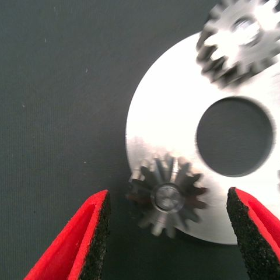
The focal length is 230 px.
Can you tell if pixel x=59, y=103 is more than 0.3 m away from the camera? Nope
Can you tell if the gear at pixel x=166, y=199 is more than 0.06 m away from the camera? Yep
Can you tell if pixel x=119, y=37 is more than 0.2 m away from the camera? Nope
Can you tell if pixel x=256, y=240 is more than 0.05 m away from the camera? Yep
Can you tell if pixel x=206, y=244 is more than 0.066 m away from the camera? Yep
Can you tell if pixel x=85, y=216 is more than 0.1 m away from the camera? Nope
